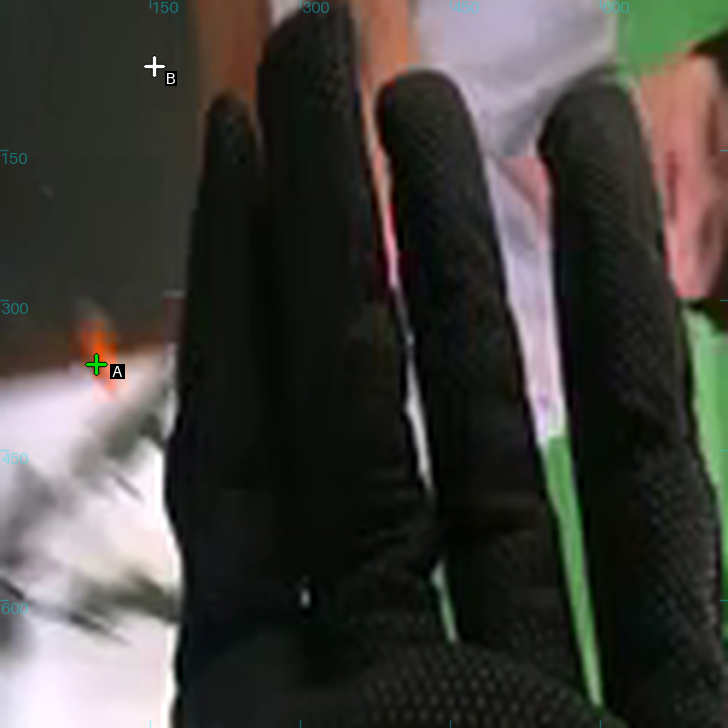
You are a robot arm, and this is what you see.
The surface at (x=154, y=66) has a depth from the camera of 35 centimeters.
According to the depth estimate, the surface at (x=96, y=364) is 28 centimeters from the camera.
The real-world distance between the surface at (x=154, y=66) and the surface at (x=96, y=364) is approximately 11 centimeters.
